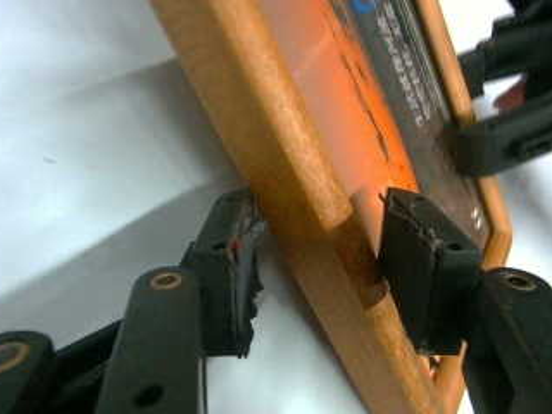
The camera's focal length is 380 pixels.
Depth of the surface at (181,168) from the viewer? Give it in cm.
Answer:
11.9 centimetres
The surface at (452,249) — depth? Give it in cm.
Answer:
6.9 centimetres
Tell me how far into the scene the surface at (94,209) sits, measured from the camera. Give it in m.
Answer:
0.101 metres
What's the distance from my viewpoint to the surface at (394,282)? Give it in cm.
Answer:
8.6 centimetres
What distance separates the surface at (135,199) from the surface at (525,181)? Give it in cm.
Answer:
26.9 centimetres
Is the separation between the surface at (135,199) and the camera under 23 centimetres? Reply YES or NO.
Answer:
YES
